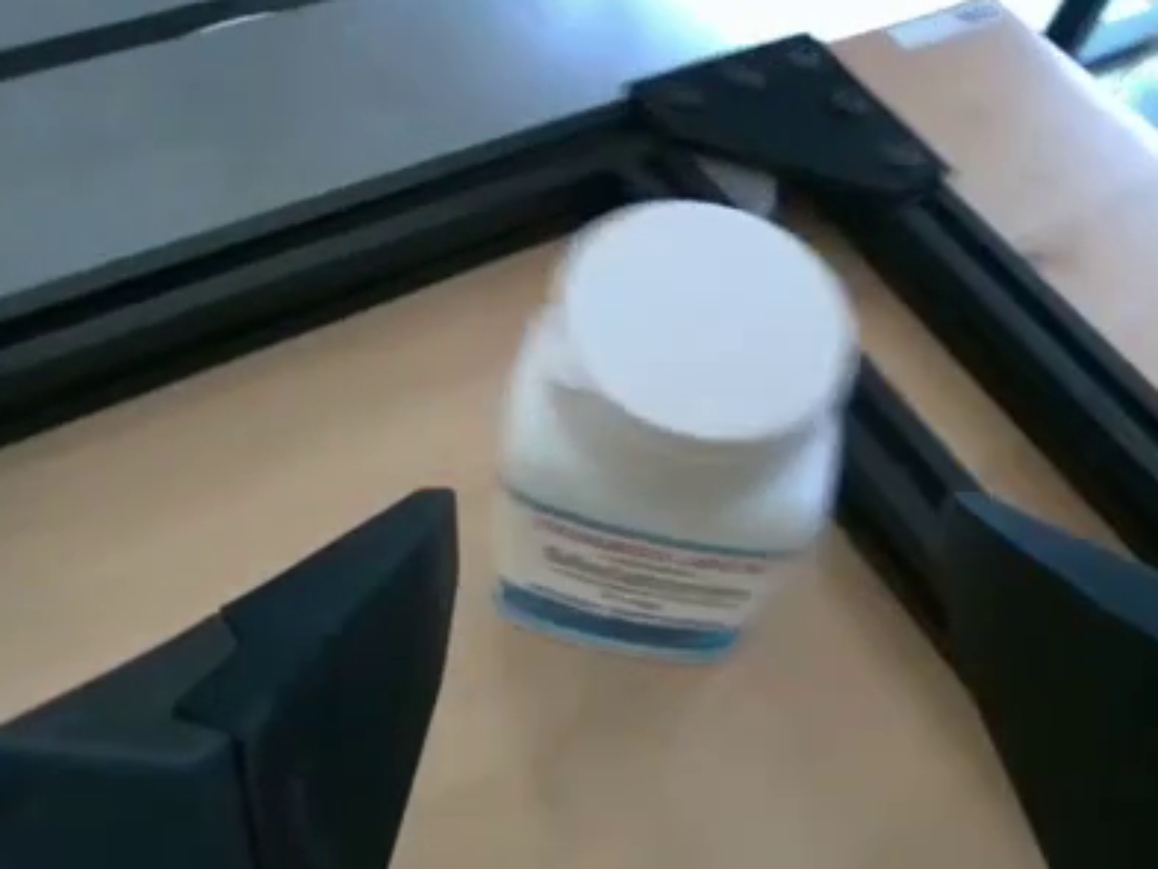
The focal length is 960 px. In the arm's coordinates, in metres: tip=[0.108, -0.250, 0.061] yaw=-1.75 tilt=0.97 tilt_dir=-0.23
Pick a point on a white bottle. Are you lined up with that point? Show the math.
White bottle: at (670, 422)
Spot straight below the gripper: (649, 717)
Offset right in the image ≈ -0.005 m, after correcting for the viewing angle (in raw pixels, the point is right of the landing spot)
Offset up in the image ≈ 0.013 m
Image right, in the arm's axes = (cos(yaw), sin(yaw)) = (cos(-1.75), sin(-1.75)) = (-0.178, -0.984)
Image up, in the arm's axes = (-sin(yaw), cos(yaw)) = (0.984, -0.178)
Move = offset right × image right + offset up × image up = -0.005 × (-0.178, -0.984) + 0.013 × (0.984, -0.178) = (0.014, 0.003) m
New position = tip + move = (0.108, -0.250) + (0.014, 0.003) = (0.122, -0.247) m
Distance to move = √(0.014² + 0.003²) = 0.014 m
Lined up (within 0.02 m)? 0.014 < 0.02, so yes
